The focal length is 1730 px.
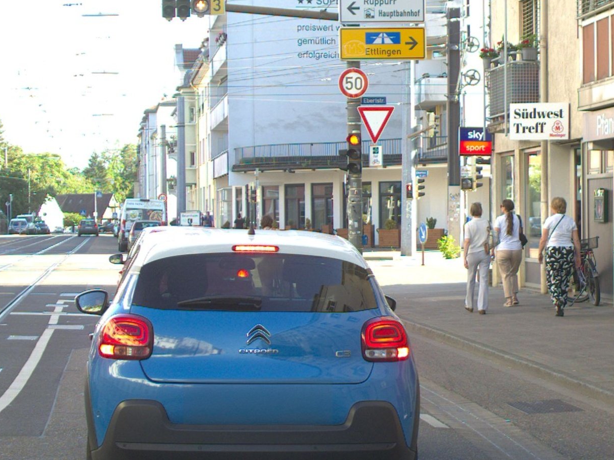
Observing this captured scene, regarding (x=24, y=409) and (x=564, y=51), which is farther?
(x=564, y=51)

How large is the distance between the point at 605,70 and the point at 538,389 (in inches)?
401

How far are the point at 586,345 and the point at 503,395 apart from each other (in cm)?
406

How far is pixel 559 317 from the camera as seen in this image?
2396 cm

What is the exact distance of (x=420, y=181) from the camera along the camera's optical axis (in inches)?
2735

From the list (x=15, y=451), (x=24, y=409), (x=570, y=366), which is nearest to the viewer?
(x=15, y=451)

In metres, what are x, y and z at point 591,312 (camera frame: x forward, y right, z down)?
(24.82, 4.09, 1.18)

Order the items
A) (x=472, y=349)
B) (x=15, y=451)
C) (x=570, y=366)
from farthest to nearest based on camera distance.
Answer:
(x=472, y=349), (x=570, y=366), (x=15, y=451)

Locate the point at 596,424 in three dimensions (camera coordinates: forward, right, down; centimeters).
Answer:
(1312, 220, 147)

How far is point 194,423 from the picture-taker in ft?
26.8

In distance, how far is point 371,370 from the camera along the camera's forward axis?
27.3ft

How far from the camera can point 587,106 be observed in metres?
28.2

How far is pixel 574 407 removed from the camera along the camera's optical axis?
1446 cm

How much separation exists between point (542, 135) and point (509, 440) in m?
16.4

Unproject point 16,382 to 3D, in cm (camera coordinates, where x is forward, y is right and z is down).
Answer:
(1645, -275, 143)

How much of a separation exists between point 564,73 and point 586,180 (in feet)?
6.15

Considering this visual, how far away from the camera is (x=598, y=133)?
90.5ft

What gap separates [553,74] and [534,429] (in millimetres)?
17437

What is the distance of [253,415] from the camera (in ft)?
26.9

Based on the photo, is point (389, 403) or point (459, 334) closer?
point (389, 403)

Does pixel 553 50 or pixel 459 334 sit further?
pixel 553 50

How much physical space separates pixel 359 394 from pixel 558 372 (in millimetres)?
8734

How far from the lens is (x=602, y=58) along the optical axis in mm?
25370
